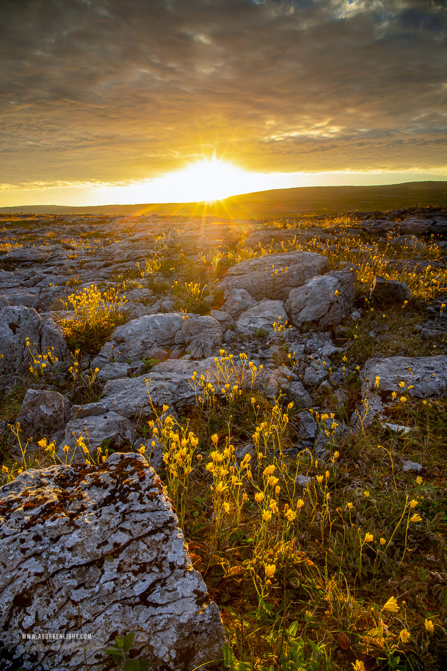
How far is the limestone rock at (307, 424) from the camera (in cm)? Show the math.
Endpoints: (304, 410), (309, 439)
Actual span ≈ 41.2 cm
Span in the image = sqrt((309 - 304)^2 + (439 - 410)^2) = 29 px
Focal length ≈ 300 px
Depth = focal length * actual span / span in the image = 300 * 41.2 / 29 = 426.2 cm
